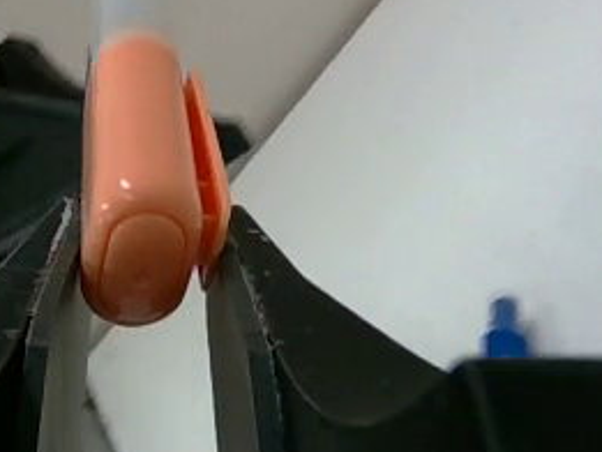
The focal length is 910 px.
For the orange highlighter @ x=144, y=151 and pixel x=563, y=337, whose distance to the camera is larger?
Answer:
pixel x=563, y=337
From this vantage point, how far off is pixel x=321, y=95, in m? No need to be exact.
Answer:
0.78 meters
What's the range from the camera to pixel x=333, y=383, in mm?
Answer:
79 millimeters
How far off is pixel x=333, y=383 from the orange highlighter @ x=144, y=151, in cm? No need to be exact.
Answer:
6 centimeters
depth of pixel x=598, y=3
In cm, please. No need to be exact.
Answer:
60 centimeters
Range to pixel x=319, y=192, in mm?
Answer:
693 millimeters
